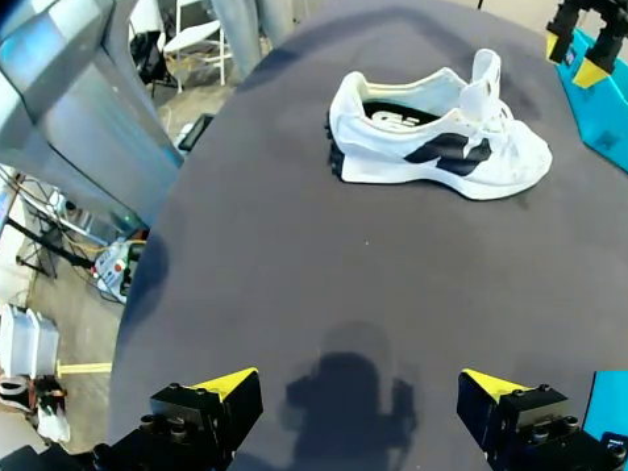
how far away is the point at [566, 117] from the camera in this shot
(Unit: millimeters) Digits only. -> 338
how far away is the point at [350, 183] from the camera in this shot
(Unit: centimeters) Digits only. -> 33
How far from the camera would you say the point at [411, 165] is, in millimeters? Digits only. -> 294
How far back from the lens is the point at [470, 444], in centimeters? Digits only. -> 19
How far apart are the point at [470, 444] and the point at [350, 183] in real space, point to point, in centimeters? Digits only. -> 33
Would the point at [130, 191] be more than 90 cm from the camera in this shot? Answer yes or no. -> No.
